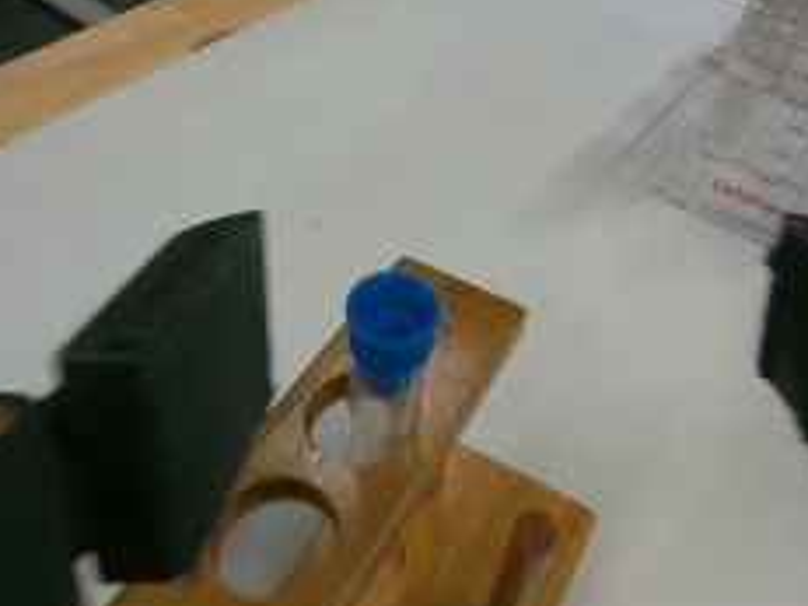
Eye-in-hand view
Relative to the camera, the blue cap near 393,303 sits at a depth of 13cm.
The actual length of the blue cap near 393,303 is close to 2cm.
